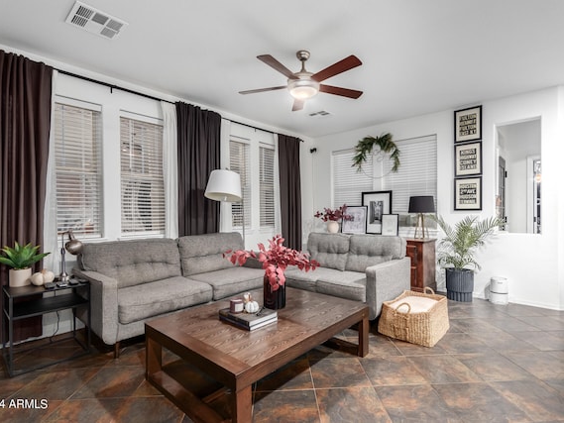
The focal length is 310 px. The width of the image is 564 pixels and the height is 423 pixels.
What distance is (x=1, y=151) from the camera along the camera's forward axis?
2.73 metres

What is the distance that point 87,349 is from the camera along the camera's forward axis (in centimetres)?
269

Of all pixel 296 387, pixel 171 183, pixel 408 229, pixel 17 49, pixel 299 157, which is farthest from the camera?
pixel 299 157

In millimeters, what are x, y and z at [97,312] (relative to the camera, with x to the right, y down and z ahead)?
(-1476, 812, 2547)

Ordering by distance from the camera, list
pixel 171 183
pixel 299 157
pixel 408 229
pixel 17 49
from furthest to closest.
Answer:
1. pixel 299 157
2. pixel 408 229
3. pixel 171 183
4. pixel 17 49

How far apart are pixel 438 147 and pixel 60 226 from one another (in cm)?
479

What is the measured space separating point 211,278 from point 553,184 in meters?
4.09

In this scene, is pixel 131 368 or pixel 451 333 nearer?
pixel 131 368

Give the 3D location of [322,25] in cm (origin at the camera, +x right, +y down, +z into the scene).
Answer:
(32, -145, 238)

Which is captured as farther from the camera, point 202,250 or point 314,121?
point 314,121

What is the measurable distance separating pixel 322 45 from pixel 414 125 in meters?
2.64

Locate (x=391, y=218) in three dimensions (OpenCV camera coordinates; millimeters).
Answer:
(1749, 110, 4860)

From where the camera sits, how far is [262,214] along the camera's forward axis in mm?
5152

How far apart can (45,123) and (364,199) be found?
4327 mm

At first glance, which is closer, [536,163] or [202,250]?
[202,250]

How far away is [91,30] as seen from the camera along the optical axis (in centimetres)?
254

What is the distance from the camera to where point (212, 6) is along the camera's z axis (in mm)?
2239

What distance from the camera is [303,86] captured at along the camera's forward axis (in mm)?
2640

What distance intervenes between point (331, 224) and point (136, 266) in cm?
291

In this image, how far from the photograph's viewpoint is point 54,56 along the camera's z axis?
301 centimetres

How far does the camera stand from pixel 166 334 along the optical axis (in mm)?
1963

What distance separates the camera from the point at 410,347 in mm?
2626

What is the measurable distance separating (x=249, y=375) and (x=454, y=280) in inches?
134
